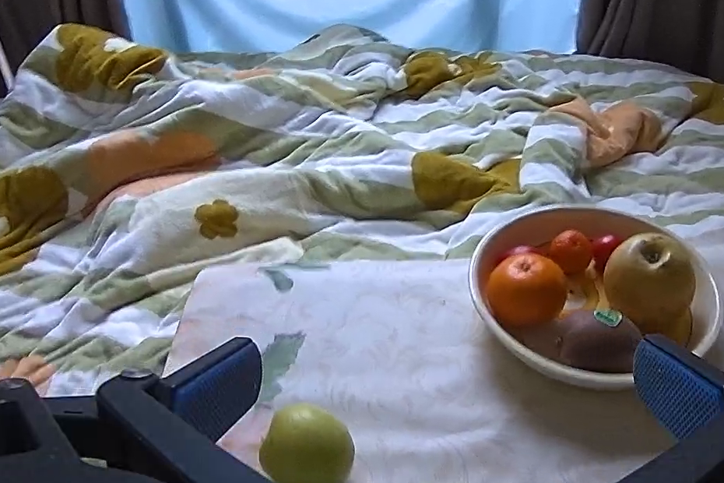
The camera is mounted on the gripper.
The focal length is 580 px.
Q1. The large round orange at (525, 290) — how wide is it in reality?
A1. Best guess: 5.8 centimetres.

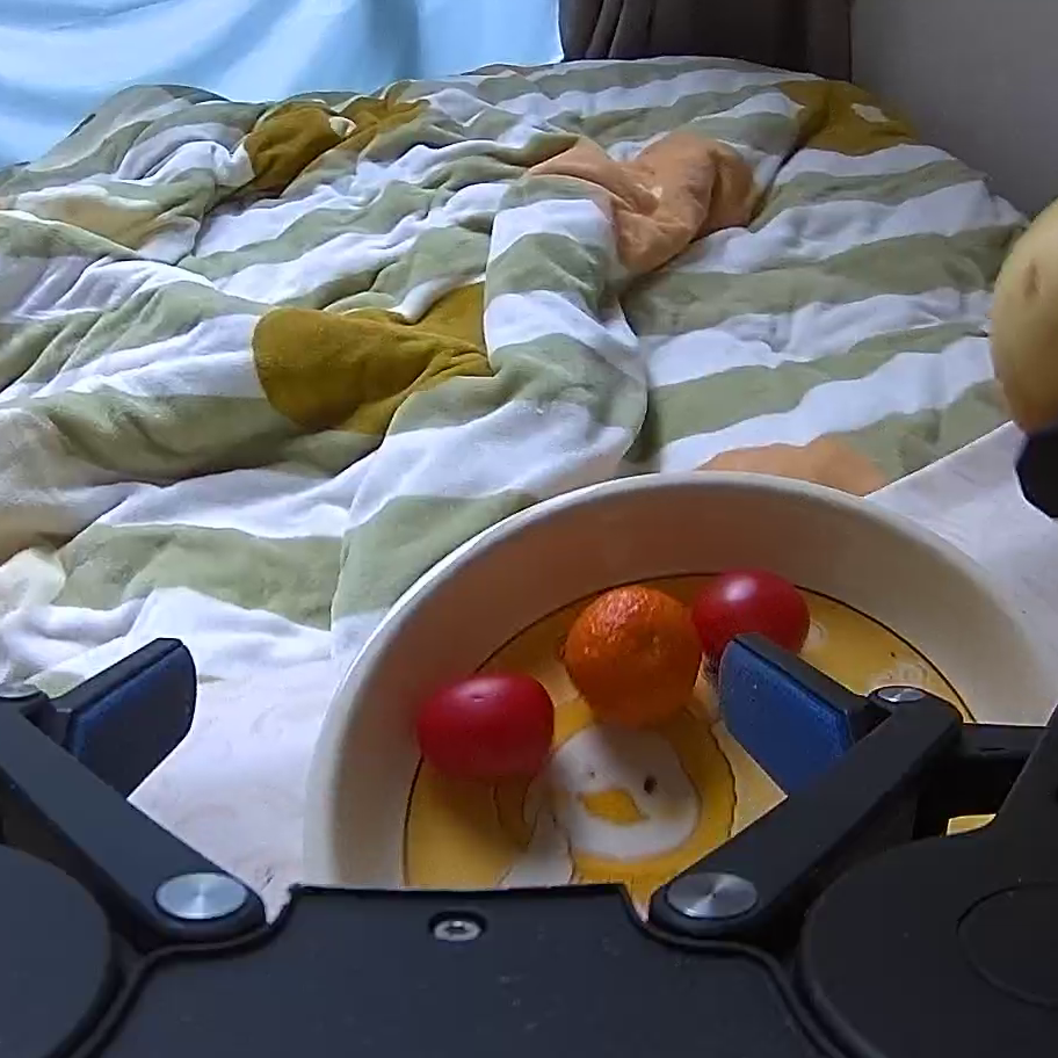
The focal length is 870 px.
Q2. The red tomato at (485, 726) — how wide is it in reality?
A2. Best guess: 3.4 centimetres.

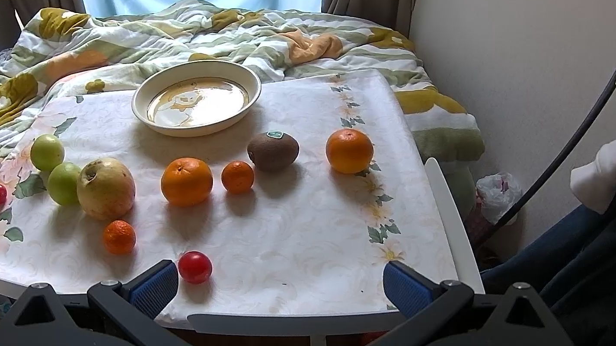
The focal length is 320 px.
Q3. The red cherry tomato at (195, 267) — how wide is it in reality?
A3. Best guess: 3.2 centimetres.

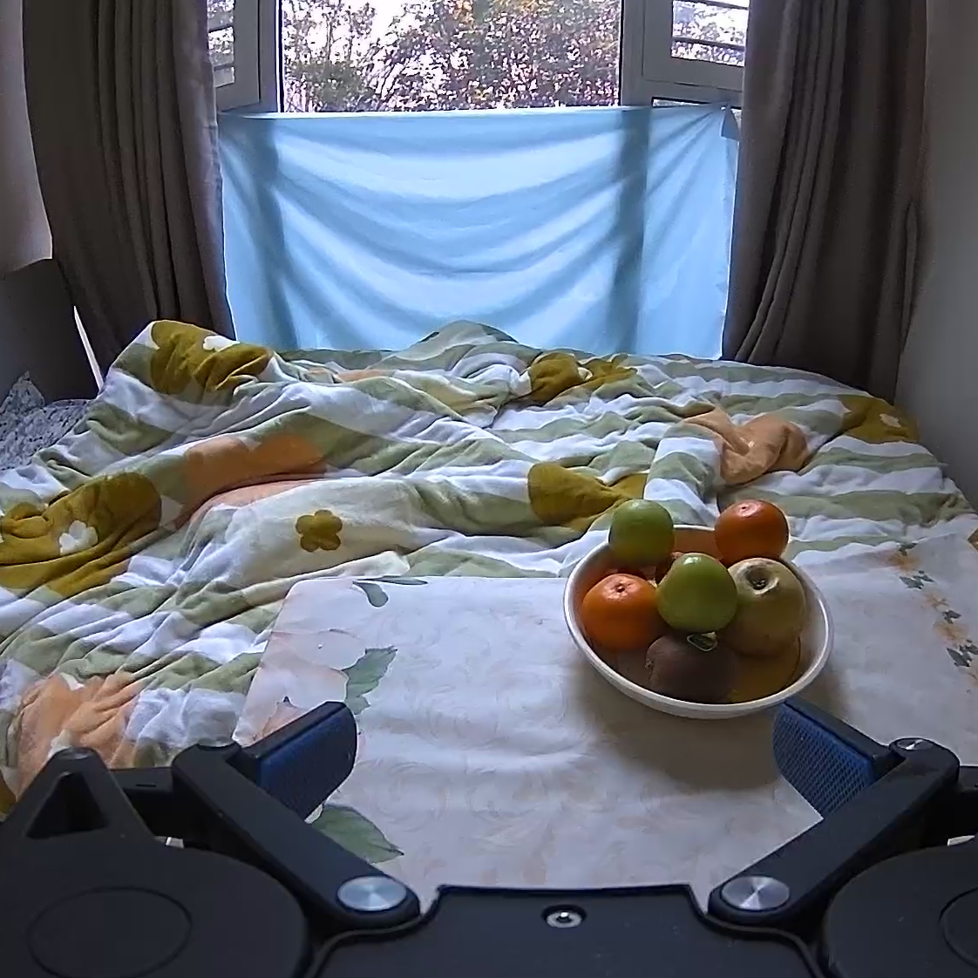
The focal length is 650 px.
Q4. The green apple at (696, 594) — how wide is it in reality?
A4. Best guess: 5.3 centimetres.

